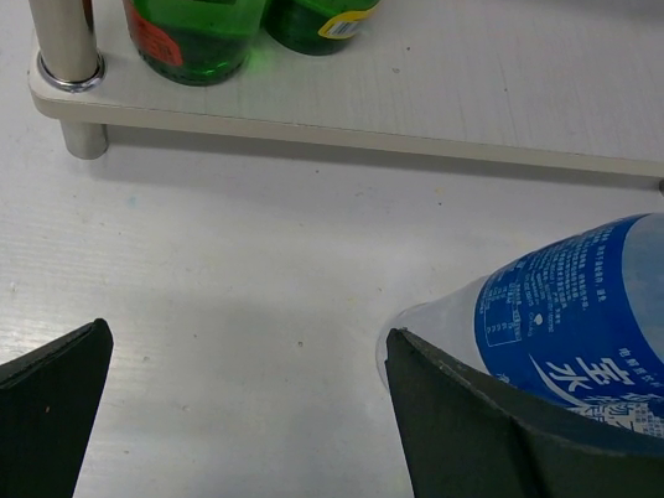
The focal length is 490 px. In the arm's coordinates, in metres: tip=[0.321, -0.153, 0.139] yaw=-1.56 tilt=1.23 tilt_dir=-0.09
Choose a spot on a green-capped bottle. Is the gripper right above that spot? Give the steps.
Green-capped bottle: at (195, 27)
Where the gripper would land: (192, 384)
Gap right in the picture: about -0.022 m
Gap up in the picture: about 0.136 m
Picture right, in the arm's axes = (cos(yaw), sin(yaw)) = (cos(-1.56), sin(-1.56)) = (0.011, -1.000)
Picture up, in the arm's axes = (-sin(yaw), cos(yaw)) = (1.000, 0.011)
Move = gap right * picture right + gap up * picture up = -0.022 * (0.011, -1.000) + 0.136 * (1.000, 0.011) = (0.136, 0.023) m
New position = tip + move = (0.321, -0.153) + (0.136, 0.023) = (0.457, -0.130) m
Length of the move = sqrt(0.136^2 + 0.023^2) = 0.138 m
Lined up (within 0.02 m)? 0.138 >= 0.02, so no
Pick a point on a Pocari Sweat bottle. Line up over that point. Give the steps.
Pocari Sweat bottle: at (563, 325)
Where the gripper would land: (192, 384)
Gap right in the picture: about 0.107 m
Gap up in the picture: about 0.008 m
Picture right, in the arm's axes = (cos(yaw), sin(yaw)) = (cos(-1.56), sin(-1.56)) = (0.011, -1.000)
Picture up, in the arm's axes = (-sin(yaw), cos(yaw)) = (1.000, 0.011)
Move = gap right * picture right + gap up * picture up = 0.107 * (0.011, -1.000) + 0.008 * (1.000, 0.011) = (0.009, -0.107) m
New position = tip + move = (0.321, -0.153) + (0.009, -0.107) = (0.330, -0.260) m
Length of the move = sqrt(0.009^2 + (-0.107)^2) = 0.107 m
Lined up already (within 0.02 m)? 0.107 >= 0.02, so no
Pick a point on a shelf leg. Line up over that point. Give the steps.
Shelf leg: at (84, 139)
Where the gripper would land: (192, 384)
Gap right in the picture: about -0.071 m
Gap up in the picture: about 0.130 m
Picture right, in the arm's axes = (cos(yaw), sin(yaw)) = (cos(-1.56), sin(-1.56)) = (0.011, -1.000)
Picture up, in the arm's axes = (-sin(yaw), cos(yaw)) = (1.000, 0.011)
Move = gap right * picture right + gap up * picture up = -0.071 * (0.011, -1.000) + 0.130 * (1.000, 0.011) = (0.129, 0.072) m
New position = tip + move = (0.321, -0.153) + (0.129, 0.072) = (0.450, -0.081) m
Length of the move = sqrt(0.129^2 + 0.072^2) = 0.148 m
Lined up already (within 0.02 m)? 0.148 >= 0.02, so no
